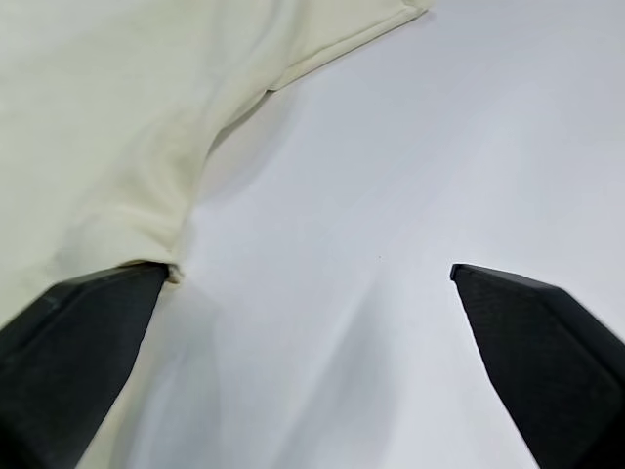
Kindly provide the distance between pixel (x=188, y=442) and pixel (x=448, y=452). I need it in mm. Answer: Estimated: 92 millimeters.
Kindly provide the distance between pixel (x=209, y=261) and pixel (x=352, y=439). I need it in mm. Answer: Estimated: 88 millimeters.
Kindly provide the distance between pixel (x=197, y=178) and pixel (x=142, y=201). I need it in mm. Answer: Estimated: 27 millimeters.
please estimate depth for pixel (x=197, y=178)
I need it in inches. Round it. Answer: The depth is 5 inches.
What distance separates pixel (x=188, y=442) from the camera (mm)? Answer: It's 100 millimeters away.
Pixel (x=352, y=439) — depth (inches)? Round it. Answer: Maybe 4 inches.
